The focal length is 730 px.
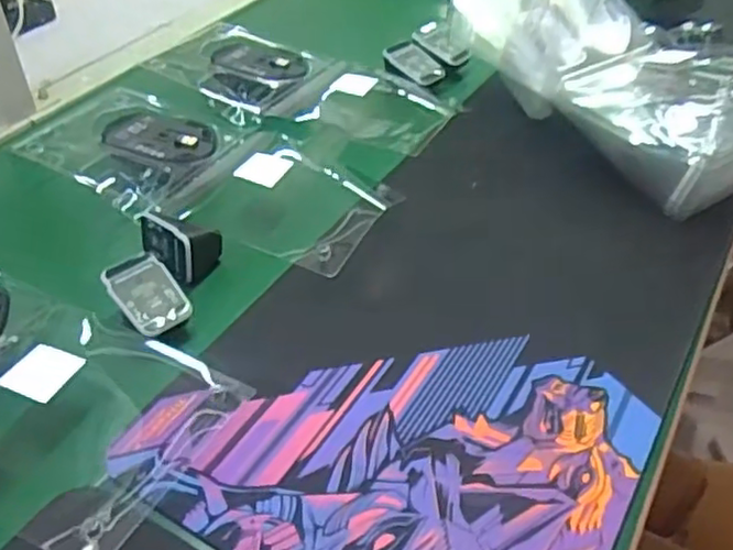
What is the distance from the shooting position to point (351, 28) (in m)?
1.021

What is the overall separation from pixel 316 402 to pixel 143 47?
629 mm

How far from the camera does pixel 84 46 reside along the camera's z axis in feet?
3.032

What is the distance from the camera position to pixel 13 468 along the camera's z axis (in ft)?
1.510

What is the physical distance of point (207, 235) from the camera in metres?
0.594

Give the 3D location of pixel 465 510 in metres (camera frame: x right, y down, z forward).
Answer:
(0.059, 0.143, 0.438)

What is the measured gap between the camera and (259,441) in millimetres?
469

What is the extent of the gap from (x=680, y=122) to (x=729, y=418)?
44.2 cm

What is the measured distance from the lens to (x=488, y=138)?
733 mm

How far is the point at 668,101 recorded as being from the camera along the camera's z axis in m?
0.654

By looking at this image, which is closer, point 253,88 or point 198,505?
point 198,505

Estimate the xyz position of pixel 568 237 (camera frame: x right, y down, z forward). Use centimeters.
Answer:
(18.1, -3.4, 65.0)

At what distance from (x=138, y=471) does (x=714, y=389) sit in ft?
2.407

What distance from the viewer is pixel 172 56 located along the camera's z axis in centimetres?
80.9

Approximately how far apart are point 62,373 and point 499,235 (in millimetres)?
381

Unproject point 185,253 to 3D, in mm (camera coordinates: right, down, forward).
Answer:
(-145, -17, 583)

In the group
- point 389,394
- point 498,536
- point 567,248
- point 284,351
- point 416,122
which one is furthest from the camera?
point 416,122

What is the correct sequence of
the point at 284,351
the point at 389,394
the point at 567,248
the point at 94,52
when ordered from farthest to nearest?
the point at 94,52
the point at 567,248
the point at 284,351
the point at 389,394

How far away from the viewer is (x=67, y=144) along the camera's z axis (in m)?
0.691

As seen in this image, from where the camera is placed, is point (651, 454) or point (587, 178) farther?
point (587, 178)

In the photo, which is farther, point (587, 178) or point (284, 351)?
point (587, 178)

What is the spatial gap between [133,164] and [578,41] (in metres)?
0.476

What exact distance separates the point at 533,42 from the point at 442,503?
1.636ft
